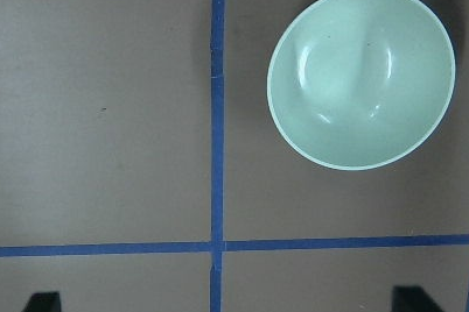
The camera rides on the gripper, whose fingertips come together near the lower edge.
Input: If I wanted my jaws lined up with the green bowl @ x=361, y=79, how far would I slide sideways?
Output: 13.2cm to the right, approximately.
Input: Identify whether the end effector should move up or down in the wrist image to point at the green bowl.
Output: The answer is up.
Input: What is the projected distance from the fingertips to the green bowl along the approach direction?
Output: 28.9cm more.
